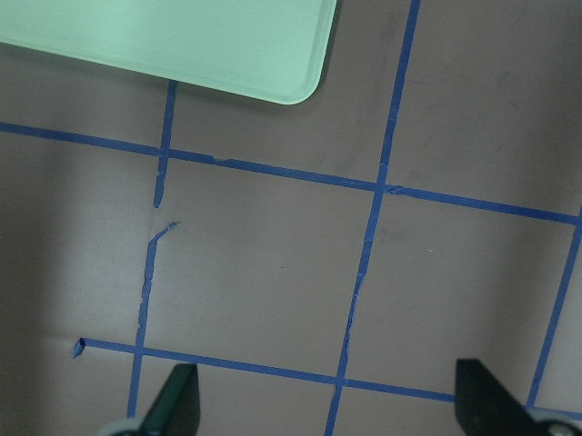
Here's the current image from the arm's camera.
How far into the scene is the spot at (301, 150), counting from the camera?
46.4 cm
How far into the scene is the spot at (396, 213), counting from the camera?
47.3 cm
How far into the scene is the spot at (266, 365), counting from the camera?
49.3 cm
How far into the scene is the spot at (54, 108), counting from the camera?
45.7 cm
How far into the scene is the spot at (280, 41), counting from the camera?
44.6 cm
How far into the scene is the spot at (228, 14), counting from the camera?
44.3 cm
